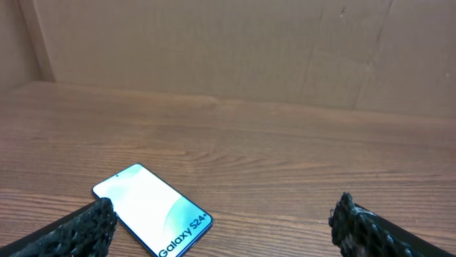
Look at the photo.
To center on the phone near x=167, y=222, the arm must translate left.
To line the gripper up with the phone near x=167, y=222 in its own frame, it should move 0.07 meters to the left and 0.14 meters down.
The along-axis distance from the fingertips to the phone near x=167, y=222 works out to 0.12 meters.
